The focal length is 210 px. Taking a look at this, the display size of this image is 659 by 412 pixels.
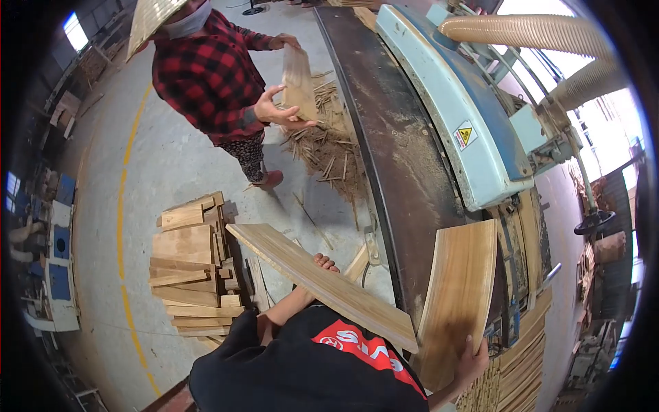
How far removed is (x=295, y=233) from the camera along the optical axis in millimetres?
1483

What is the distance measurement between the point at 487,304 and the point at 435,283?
20.2 cm

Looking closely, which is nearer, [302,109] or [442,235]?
[302,109]

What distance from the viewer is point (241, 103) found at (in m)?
0.63

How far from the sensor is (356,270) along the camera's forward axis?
54.41 inches

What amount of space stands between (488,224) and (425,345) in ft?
1.28

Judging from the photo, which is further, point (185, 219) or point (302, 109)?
point (185, 219)

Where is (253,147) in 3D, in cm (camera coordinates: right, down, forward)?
(-34.0, -28.3, 88.8)

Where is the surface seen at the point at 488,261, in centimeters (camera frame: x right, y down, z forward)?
(40.0, 12.8, 40.4)

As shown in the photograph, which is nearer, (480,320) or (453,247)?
(480,320)

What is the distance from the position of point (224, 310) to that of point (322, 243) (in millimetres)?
801

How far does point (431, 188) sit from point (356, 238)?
0.90 metres

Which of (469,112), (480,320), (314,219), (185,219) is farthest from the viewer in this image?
(314,219)

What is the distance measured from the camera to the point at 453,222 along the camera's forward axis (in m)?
0.64

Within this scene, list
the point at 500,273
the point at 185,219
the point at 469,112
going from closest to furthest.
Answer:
the point at 469,112
the point at 500,273
the point at 185,219

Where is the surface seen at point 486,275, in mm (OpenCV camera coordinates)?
(392, 162, 395)

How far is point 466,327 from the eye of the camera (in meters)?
0.39

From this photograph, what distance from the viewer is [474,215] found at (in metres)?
0.67

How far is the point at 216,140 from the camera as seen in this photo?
767 mm

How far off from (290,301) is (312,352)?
0.818 ft

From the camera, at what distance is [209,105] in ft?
1.62

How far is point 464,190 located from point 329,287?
1.771 feet

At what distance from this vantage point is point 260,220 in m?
1.48
